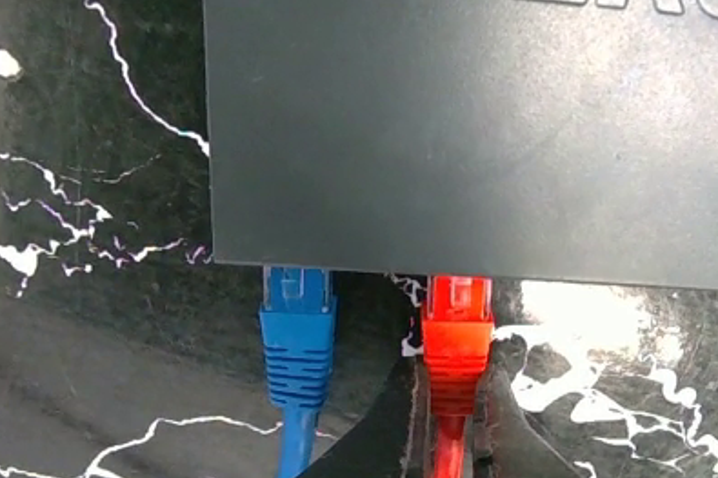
Question: fingertips—the red plug located at column 457, row 311 distance?
Answer: Distance from the claw tips to the red plug located at column 457, row 311 is estimated at 2.1 centimetres.

